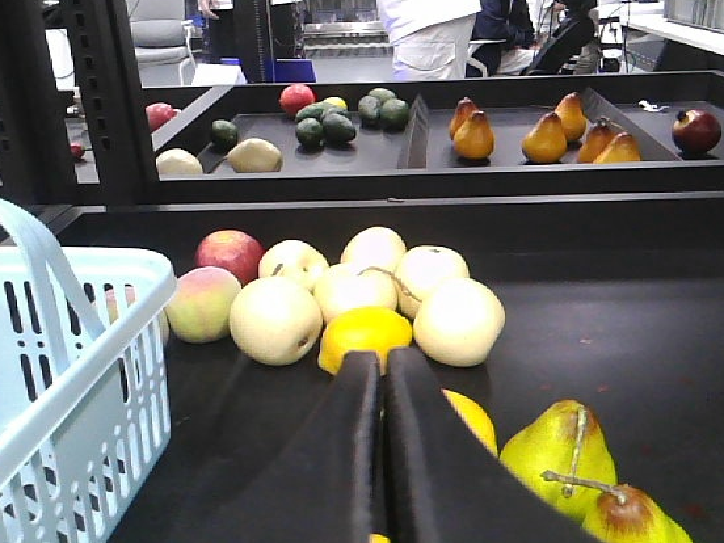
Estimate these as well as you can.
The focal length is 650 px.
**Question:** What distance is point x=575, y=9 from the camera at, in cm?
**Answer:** 235.5 cm

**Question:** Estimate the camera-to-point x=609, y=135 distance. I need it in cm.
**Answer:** 102.3 cm

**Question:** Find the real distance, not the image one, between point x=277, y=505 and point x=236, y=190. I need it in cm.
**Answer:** 88.5 cm

